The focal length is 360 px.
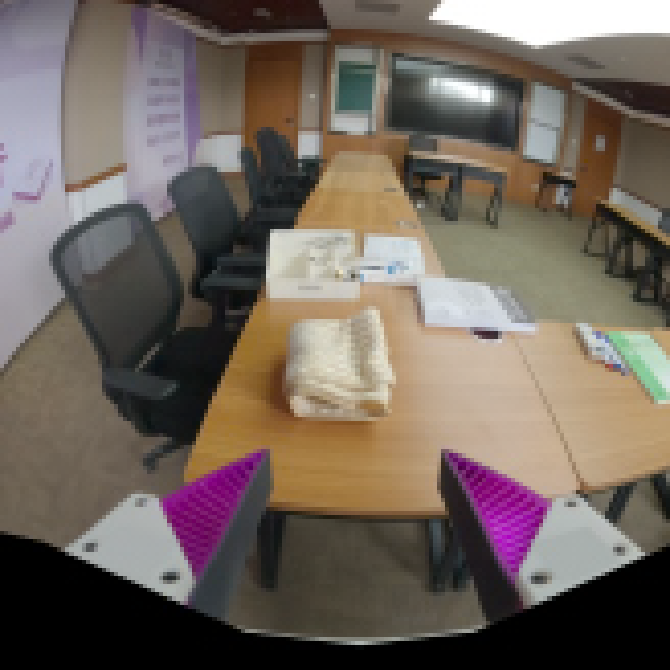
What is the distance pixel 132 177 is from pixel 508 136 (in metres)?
5.62

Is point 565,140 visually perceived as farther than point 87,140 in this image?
Yes

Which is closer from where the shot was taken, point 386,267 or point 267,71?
point 386,267

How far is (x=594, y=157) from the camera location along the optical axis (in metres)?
4.86

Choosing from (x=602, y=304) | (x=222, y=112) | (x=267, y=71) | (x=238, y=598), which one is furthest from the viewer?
(x=222, y=112)

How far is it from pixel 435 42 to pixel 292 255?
5.60 meters

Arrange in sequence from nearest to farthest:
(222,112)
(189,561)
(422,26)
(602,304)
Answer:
1. (189,561)
2. (602,304)
3. (422,26)
4. (222,112)

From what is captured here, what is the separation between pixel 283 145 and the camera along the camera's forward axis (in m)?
2.95

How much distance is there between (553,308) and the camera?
8.023ft

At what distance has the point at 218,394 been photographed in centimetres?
57.3

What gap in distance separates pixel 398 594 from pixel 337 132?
5.85m

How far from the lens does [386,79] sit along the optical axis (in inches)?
177.28

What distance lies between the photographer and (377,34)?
13.116 feet

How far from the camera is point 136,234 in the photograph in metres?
1.01

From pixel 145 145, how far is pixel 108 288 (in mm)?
3029

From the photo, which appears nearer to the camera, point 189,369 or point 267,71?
point 189,369

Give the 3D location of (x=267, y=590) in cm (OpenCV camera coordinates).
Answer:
(-22.4, 79.4, 88.2)

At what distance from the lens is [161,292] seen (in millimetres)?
1133

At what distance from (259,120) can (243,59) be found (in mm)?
1201

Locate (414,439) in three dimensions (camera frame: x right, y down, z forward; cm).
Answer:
(11.8, 15.8, 51.6)

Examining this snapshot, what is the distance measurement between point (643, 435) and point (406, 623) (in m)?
0.84

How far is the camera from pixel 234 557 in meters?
0.09

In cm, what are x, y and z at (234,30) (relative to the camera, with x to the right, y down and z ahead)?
(-167.8, -466.0, 380.0)
